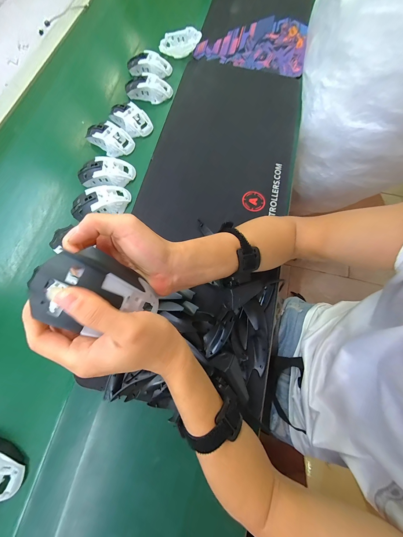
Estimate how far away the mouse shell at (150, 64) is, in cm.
55.5
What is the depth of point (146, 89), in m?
0.508
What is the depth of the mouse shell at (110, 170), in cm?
45.0
